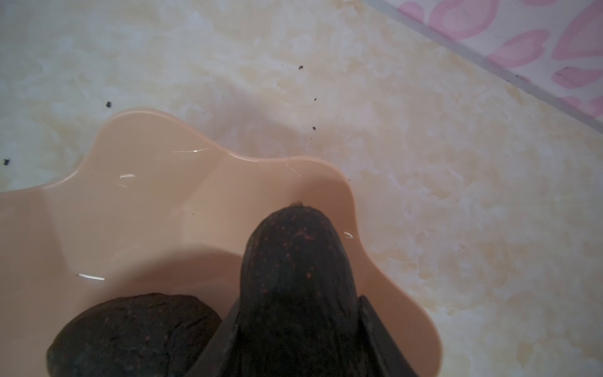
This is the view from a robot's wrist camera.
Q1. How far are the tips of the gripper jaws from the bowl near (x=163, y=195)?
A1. 0.096 metres.

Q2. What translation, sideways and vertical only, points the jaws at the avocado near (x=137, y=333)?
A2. Left: 0.078 metres, down: 0.018 metres.

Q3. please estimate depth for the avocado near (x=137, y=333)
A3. 0.103 metres.

